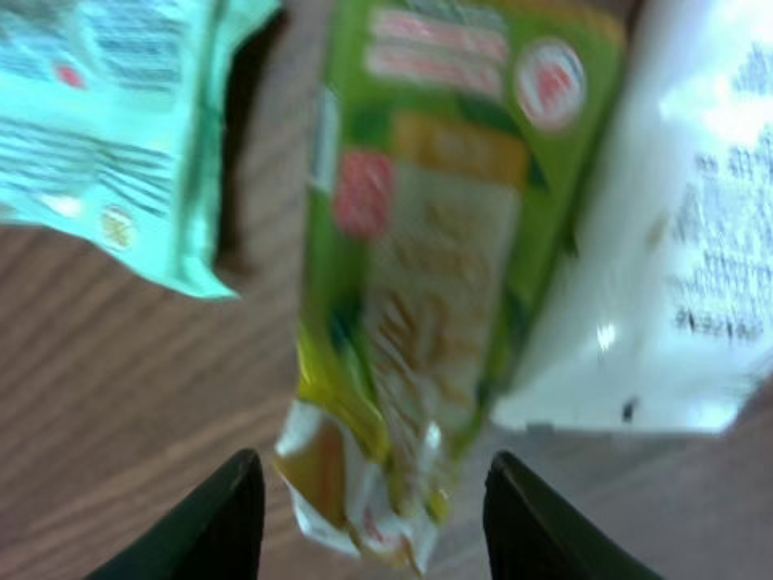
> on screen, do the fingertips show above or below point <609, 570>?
above
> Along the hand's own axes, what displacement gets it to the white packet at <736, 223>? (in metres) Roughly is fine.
right: 0.07; up: 0.04; forward: 0.03
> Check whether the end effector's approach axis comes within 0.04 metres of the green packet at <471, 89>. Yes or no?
no
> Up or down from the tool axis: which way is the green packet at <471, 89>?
up
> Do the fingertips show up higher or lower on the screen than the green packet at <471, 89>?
lower
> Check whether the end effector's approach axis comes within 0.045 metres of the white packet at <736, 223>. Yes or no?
no
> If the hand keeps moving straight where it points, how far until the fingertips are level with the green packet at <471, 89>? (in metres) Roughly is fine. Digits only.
0.03
